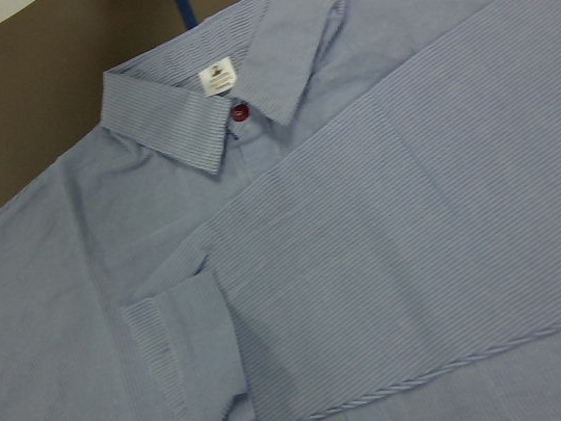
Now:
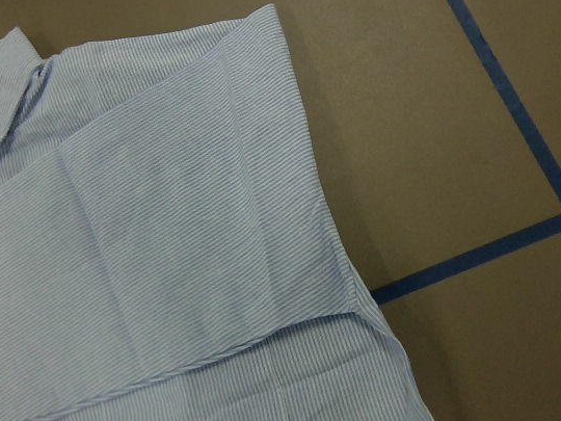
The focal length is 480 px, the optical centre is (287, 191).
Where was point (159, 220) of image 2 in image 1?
[513, 161]
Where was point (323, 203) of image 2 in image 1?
out of view
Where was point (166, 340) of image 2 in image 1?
[553, 291]
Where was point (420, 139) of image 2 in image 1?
out of view
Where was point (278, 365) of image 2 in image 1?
out of view
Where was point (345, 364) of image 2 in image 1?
out of view
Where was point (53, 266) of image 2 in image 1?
[391, 219]
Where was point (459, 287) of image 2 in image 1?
out of view
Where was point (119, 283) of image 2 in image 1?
[479, 232]
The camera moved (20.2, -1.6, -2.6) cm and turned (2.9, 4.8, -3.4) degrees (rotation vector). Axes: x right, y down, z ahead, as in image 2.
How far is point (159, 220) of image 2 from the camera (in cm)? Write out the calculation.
In image 1: (513, 161)
Lens distortion: small
Without the rotation = (513, 161) rotated by (-2.9, -4.8, 3.4) degrees = (466, 198)
Shift in x = 466 - 159 = 307 px
Pixels from centre = 466 - 287 = 179 px
Depth = (focal length · move right - pixels from centre · move ahead) / shift = (480 · 20.2 - 179 · (-2.6)) / 307 = (9696 - (-465.4)) / 307 = 10161.4 / 307 = 33.1 cm
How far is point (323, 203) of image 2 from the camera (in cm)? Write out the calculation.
In image 1: out of view, so can't triangulate
Depth by eye ≈ 30.5 cm
